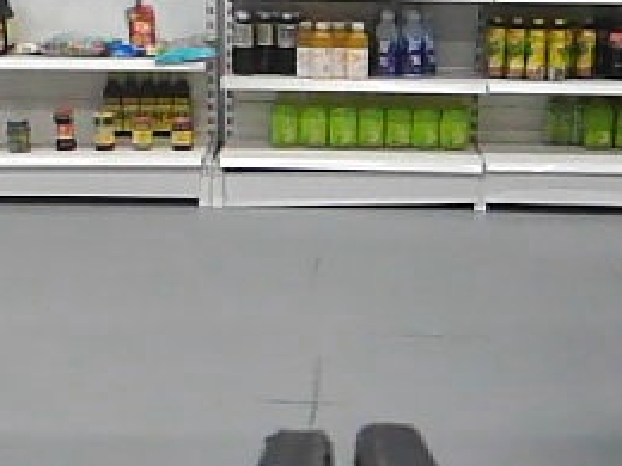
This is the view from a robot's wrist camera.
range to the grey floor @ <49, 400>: 2.48 m
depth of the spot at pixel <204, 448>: 2.27 m
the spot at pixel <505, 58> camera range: 3.96 m
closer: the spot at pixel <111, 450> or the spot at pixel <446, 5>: the spot at pixel <111, 450>
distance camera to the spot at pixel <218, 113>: 4.14 m
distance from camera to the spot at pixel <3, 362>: 2.67 m
